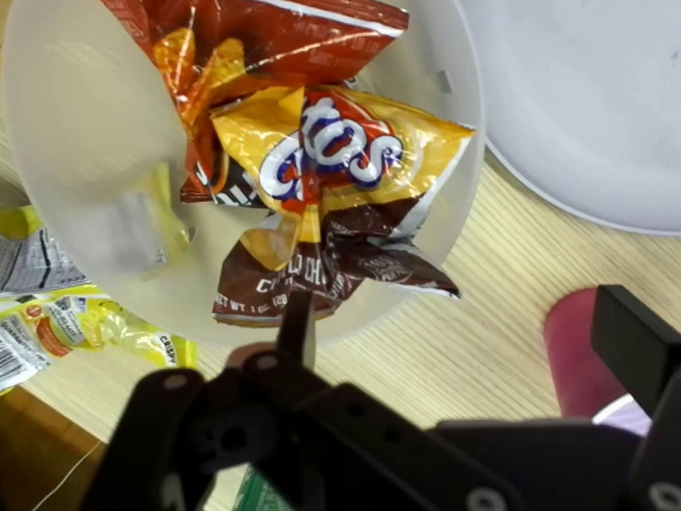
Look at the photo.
Roughly how far is point x=227, y=315 from the purple cup at pixel x=575, y=365 in the actual scene? [cm] Roughly is fine. Answer in JSON.
Answer: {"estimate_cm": 18}
What's the range from the camera to the red bag at pixel x=295, y=50? [cm] Roughly is fine. Answer in JSON.
Answer: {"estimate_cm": 19}
Check if the plate at pixel x=643, y=143 is closer to camera than the gold bag at pixel x=359, y=187. Answer in JSON.
Answer: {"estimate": false}
